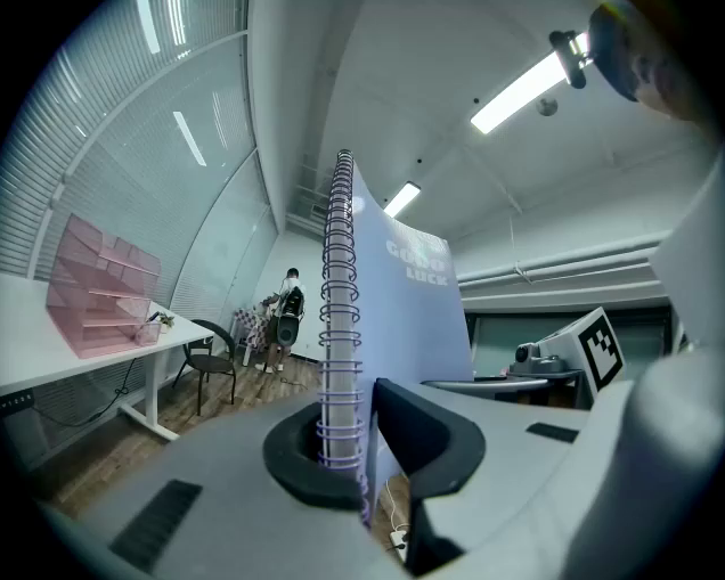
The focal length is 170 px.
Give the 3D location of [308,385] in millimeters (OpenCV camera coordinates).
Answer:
(-793, 1396, 2253)

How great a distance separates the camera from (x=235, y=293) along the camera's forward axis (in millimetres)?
2178

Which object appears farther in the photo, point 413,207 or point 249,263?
point 413,207

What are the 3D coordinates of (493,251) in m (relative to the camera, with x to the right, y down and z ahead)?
(1.978, -0.597, 2.206)

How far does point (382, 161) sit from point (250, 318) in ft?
9.737

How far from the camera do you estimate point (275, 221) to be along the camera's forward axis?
2733mm

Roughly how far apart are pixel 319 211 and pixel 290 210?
2.280 feet

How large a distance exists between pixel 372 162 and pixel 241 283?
2.643 metres

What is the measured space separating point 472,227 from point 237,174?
3.397 metres

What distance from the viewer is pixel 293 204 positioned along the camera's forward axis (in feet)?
10.713

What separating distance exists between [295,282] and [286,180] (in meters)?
1.653

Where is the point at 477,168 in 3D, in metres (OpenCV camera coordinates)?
(1.451, -1.566, 1.676)

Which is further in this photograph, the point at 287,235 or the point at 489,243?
the point at 287,235

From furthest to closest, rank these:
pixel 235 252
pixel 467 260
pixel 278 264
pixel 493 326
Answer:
1. pixel 278 264
2. pixel 467 260
3. pixel 493 326
4. pixel 235 252

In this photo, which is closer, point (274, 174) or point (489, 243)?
point (274, 174)

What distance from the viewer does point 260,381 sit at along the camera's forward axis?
6.107ft

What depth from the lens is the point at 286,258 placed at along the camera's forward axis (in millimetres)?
3355

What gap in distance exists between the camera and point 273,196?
2.173 metres

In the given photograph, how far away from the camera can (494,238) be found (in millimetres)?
2217

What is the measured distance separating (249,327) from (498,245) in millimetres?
3850

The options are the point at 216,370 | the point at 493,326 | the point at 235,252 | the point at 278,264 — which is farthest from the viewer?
the point at 278,264

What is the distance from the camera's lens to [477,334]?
91.76 inches

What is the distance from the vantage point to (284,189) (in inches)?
96.49
